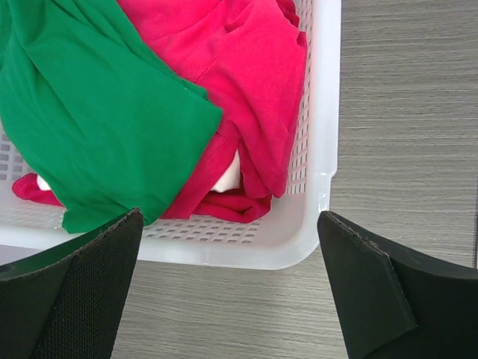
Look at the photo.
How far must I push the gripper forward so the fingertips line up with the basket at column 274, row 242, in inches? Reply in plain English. In the gripper's forward direction, the gap from the tips to the basket at column 274, row 242 measures 0.4 inches.
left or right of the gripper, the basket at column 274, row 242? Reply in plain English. Measured against the claw, the basket at column 274, row 242 lies right.
